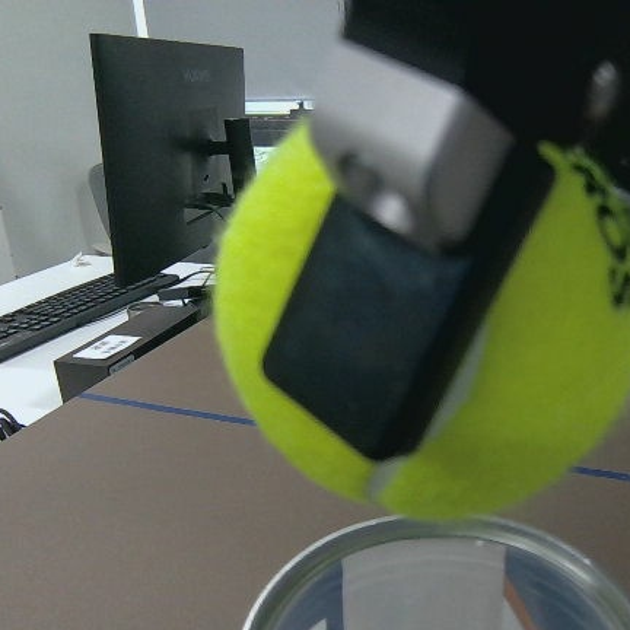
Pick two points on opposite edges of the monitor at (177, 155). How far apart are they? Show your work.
True size ≈ 31.1 cm
Endpoints: (166, 41), (187, 258)
Size in the image = √((187 - 166)² + (258 - 41)²) = 218 px
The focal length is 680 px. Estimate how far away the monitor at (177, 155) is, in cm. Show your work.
Depth = focal length · true size / size in the image = 680 · 31.1 / 218 = 97.0 cm
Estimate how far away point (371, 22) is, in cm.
7.2
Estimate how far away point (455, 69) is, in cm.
6.9
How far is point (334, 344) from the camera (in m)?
0.088
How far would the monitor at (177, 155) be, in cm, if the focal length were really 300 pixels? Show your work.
Depth = focal length · true size / size in the image = 300 · 31.1 / 218 = 42.8 cm
